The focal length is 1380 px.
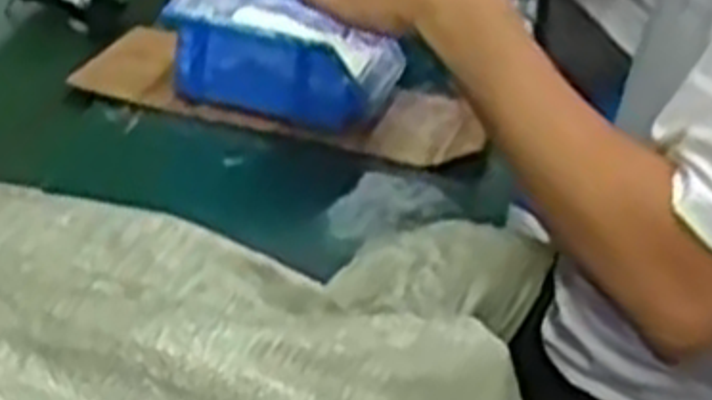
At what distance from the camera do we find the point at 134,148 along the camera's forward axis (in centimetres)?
99.8

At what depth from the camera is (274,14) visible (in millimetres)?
1050

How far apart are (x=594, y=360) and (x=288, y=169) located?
10.53 inches

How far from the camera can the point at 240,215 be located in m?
0.97

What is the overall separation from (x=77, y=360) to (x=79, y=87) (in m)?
0.50

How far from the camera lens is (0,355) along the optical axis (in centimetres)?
57.4

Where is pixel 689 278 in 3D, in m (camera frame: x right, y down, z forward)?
(0.185, 0.044, 0.784)

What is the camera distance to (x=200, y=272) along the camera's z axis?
71.2cm

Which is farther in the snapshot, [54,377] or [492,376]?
[492,376]

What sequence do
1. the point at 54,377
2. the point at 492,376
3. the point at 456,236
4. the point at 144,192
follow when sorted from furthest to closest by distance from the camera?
1. the point at 144,192
2. the point at 456,236
3. the point at 492,376
4. the point at 54,377

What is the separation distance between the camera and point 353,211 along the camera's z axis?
978 millimetres

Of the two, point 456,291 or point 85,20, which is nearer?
point 456,291

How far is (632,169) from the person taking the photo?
77.2cm

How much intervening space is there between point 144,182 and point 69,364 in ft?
1.33

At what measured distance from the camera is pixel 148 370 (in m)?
0.57

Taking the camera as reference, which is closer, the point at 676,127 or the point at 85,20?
the point at 676,127

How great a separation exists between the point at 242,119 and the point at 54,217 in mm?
327

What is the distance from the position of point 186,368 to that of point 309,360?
54 millimetres

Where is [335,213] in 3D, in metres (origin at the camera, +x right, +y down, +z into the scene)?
(-0.014, 0.010, 0.984)

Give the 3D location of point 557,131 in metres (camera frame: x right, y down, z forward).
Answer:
(0.113, -0.038, 0.788)

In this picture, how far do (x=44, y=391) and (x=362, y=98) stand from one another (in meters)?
0.47

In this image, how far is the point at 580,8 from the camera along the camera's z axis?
1455 millimetres

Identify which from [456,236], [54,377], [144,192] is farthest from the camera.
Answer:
[144,192]
